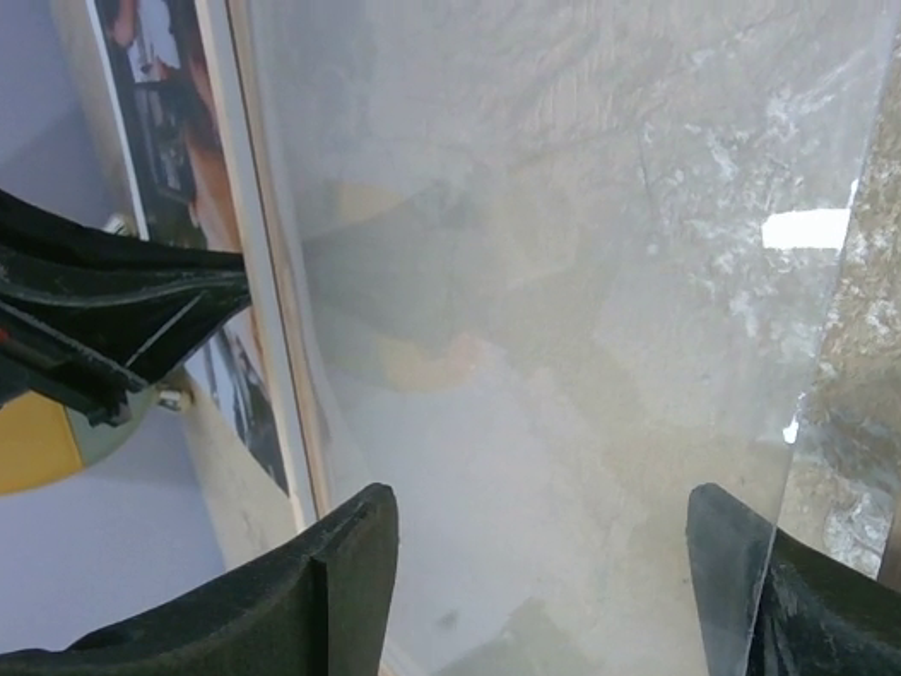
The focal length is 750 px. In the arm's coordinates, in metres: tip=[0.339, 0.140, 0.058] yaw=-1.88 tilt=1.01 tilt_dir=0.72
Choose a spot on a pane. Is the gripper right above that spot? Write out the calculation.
Pane: at (565, 170)
Going straight down, the gripper lands at: (701, 438)
Offset right in the picture ≈ -0.049 m
Offset up in the picture ≈ 0.056 m
Picture right, in the arm's axes = (cos(yaw), sin(yaw)) = (cos(-1.88), sin(-1.88)) = (-0.304, -0.953)
Picture up, in the arm's axes = (-sin(yaw), cos(yaw)) = (0.953, -0.304)
Move = offset right × picture right + offset up × picture up = -0.049 × (-0.304, -0.953) + 0.056 × (0.953, -0.304) = (0.068, 0.030) m
Target = tip + move = (0.339, 0.140) + (0.068, 0.030) = (0.407, 0.170) m
Length of the move = √(0.068² + 0.030²) = 0.074 m
Lined up (within 0.02 m)? 0.074 ≥ 0.02, so no
